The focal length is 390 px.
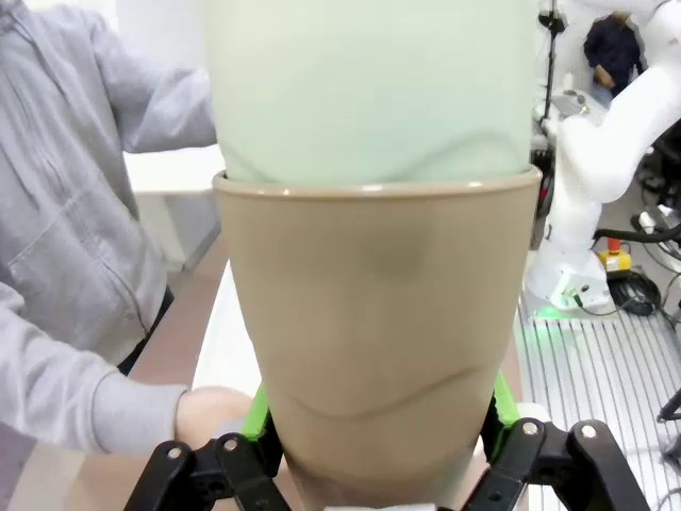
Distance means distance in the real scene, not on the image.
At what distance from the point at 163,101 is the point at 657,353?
3.603 feet

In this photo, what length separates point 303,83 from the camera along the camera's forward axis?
0.203ft

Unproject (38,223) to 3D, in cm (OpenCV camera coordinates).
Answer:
(-39.0, -5.0, 38.6)

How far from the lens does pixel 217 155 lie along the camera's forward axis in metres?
1.246

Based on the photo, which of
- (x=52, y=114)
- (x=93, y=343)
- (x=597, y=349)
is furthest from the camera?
(x=597, y=349)

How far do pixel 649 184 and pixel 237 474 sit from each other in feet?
12.753

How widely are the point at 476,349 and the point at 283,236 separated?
0.049m

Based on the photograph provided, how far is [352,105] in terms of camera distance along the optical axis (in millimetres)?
62

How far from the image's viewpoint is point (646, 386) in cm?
58.9

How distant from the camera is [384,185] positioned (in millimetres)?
63

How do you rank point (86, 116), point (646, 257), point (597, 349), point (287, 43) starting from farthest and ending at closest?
point (646, 257)
point (597, 349)
point (86, 116)
point (287, 43)

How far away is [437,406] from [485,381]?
0.015 m

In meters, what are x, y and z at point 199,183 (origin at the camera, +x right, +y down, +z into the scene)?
(-0.424, -0.233, 1.082)

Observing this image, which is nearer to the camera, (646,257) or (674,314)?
(674,314)

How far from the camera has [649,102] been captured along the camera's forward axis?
0.465 m

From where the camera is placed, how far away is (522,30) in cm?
6.0

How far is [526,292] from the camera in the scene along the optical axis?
0.833 metres

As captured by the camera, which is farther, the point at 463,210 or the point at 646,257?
the point at 646,257

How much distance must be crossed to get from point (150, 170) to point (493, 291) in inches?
53.88

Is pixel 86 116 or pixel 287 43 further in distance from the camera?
pixel 86 116

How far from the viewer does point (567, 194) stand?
2.212 feet

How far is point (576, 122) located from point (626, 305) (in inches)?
18.28

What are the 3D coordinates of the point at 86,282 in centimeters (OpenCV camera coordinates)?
(-36.9, 3.0, 47.4)
